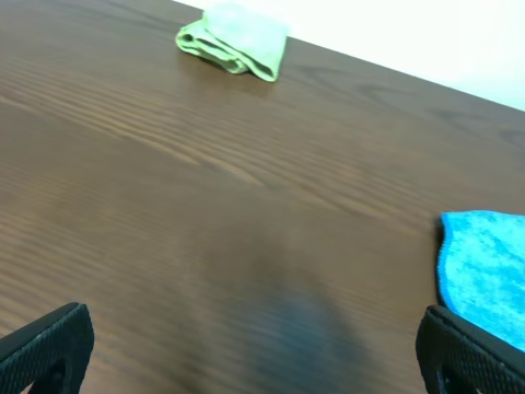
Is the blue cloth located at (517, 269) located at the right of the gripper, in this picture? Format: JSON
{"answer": true}
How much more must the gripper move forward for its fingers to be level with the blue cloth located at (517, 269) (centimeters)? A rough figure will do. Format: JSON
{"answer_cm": 18}
